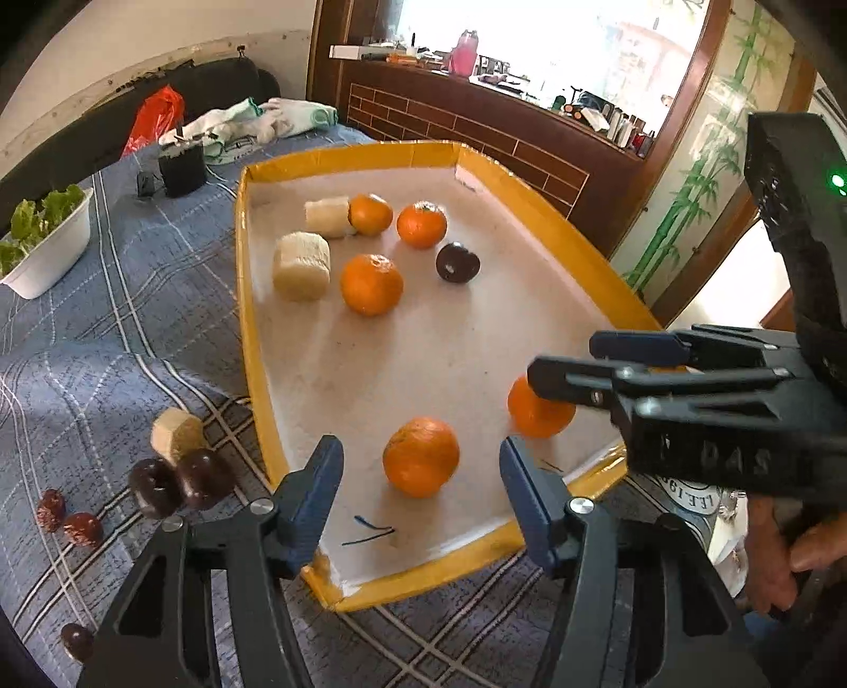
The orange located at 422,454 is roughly 34 millimetres across.
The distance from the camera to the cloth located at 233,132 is 337 millimetres.
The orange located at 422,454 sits 122 millimetres from the camera.
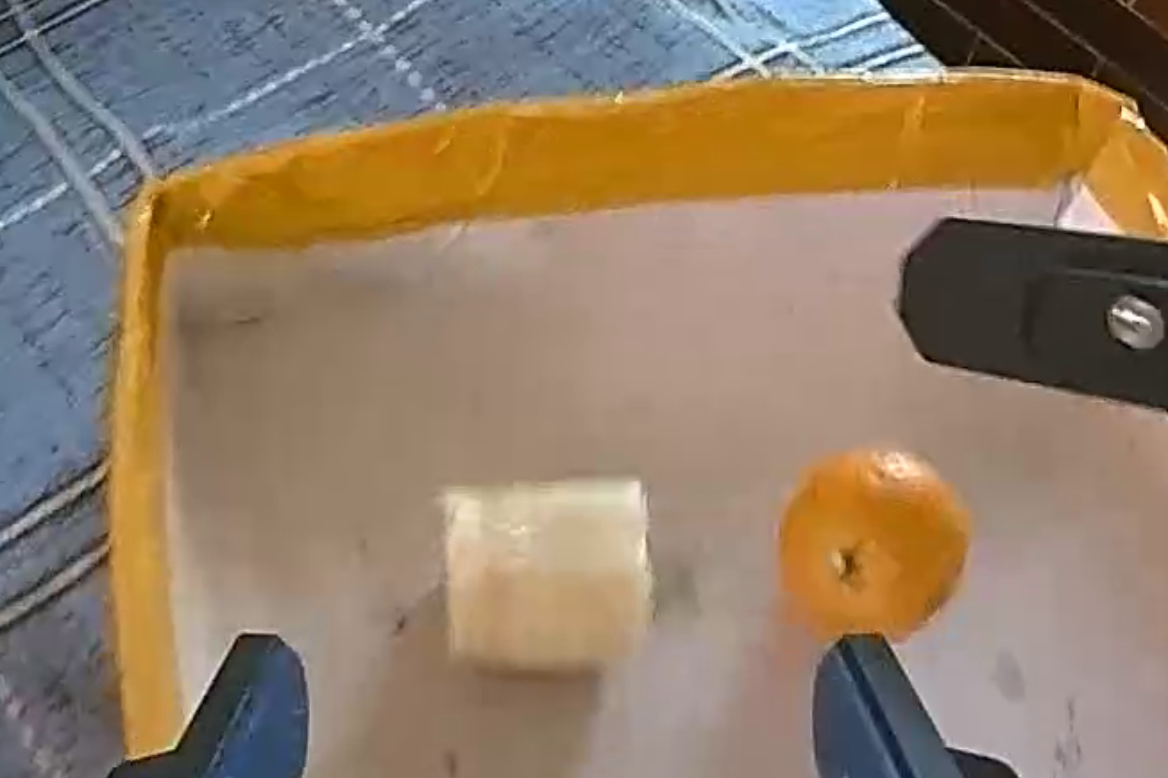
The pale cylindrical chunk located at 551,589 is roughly 33 millimetres across.
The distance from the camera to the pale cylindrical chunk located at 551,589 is 171 millimetres.
